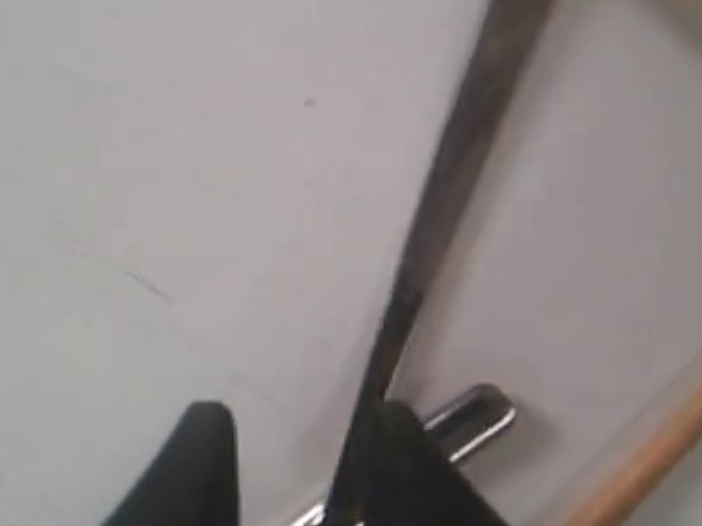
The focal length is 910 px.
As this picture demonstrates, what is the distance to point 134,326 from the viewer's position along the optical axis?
0.503 feet

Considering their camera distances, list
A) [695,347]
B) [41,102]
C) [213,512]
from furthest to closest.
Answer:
[695,347]
[41,102]
[213,512]

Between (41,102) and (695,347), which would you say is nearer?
(41,102)

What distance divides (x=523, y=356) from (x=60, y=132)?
0.292 feet

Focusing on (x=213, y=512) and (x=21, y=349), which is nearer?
(x=213, y=512)

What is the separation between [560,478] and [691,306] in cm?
3.9

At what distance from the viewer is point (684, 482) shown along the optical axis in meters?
0.17

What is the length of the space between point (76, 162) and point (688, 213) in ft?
0.35

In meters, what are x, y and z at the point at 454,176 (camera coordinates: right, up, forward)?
(0.018, 0.015, 0.160)

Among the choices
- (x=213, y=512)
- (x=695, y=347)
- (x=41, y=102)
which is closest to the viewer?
(x=213, y=512)

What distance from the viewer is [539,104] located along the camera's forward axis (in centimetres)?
16.1

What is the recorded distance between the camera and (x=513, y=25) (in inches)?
6.25

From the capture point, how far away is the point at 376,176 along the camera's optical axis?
158 mm

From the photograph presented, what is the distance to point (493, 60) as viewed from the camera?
159mm

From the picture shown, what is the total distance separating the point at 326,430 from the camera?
0.16 meters

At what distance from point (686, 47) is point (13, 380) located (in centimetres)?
12.9

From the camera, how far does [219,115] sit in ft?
0.50

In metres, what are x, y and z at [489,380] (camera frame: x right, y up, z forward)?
(0.025, -0.021, 0.165)

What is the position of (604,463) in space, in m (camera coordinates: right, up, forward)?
(0.046, -0.037, 0.170)

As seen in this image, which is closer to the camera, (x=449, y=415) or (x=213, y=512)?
(x=213, y=512)

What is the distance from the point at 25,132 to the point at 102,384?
4.4cm

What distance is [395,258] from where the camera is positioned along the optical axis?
15.9 cm
